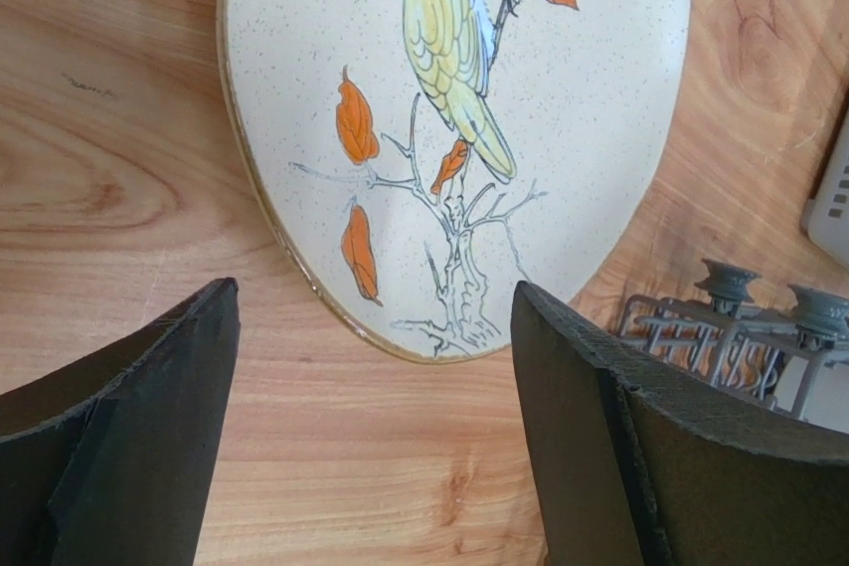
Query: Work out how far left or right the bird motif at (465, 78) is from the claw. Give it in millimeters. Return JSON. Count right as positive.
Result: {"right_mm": 29}
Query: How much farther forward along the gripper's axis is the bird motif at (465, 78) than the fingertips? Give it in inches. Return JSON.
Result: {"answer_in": 3.7}
